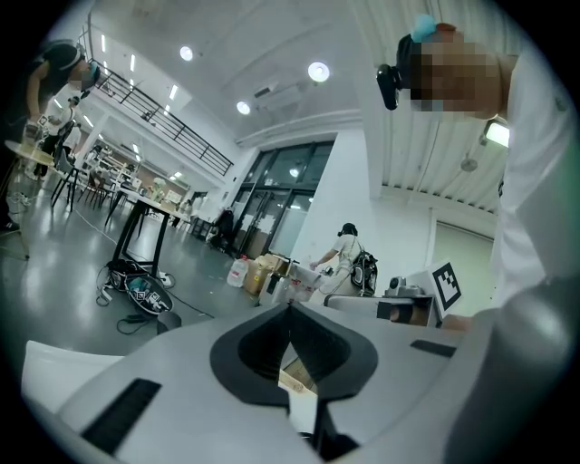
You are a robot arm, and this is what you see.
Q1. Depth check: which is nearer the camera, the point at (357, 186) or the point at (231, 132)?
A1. The point at (357, 186).

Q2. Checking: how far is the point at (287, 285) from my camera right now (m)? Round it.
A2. 1.8 meters.

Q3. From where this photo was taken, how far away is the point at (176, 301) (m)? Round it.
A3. 1.0 meters.

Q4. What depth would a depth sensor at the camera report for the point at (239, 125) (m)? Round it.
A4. 4.9 meters.

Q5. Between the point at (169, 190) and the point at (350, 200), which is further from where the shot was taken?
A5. The point at (169, 190).

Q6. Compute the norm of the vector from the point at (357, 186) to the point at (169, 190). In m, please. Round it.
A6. 8.7 meters.

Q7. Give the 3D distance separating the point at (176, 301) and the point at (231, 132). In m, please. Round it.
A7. 7.1 meters.

